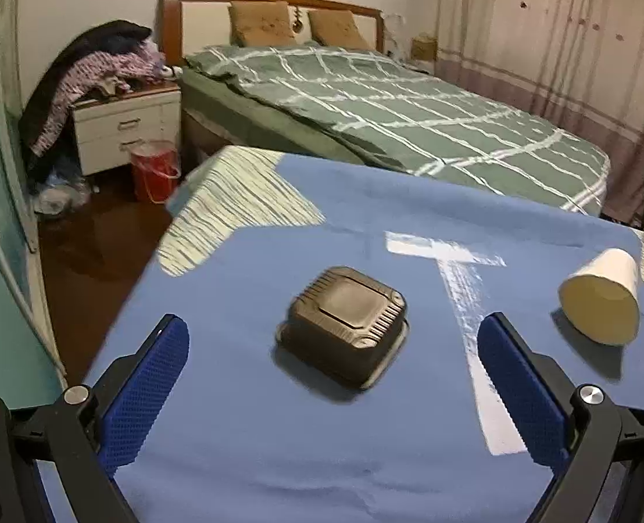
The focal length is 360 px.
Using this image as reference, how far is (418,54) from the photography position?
3017 millimetres

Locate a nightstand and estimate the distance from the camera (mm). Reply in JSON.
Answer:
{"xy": [126, 126], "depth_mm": 1478}

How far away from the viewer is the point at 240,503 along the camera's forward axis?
0.14 m

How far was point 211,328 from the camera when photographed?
0.712 feet

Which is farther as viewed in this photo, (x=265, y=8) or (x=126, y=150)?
(x=265, y=8)

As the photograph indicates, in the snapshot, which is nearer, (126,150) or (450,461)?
(450,461)

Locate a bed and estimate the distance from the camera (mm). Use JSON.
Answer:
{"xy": [390, 112], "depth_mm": 1345}

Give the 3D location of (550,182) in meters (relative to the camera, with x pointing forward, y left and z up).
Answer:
(0.990, -0.758, 0.242)

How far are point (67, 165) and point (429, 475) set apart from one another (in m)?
1.92

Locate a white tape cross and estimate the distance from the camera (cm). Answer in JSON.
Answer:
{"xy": [454, 269], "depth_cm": 29.3}

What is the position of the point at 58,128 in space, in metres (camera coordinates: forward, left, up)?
(1.278, 1.266, 0.592)

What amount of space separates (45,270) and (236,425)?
1.48m

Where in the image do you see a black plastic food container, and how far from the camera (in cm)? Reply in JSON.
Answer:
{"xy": [344, 324], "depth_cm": 19.8}

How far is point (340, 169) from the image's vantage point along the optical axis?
359mm

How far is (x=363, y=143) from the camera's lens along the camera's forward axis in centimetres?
100.8

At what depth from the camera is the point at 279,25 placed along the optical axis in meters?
1.88

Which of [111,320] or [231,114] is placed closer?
[111,320]

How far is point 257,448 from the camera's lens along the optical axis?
0.16 metres

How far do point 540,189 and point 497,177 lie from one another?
149 millimetres

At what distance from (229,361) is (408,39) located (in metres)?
3.62

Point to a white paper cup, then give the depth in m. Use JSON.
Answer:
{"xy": [601, 298], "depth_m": 0.223}

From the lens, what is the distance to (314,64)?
5.957ft
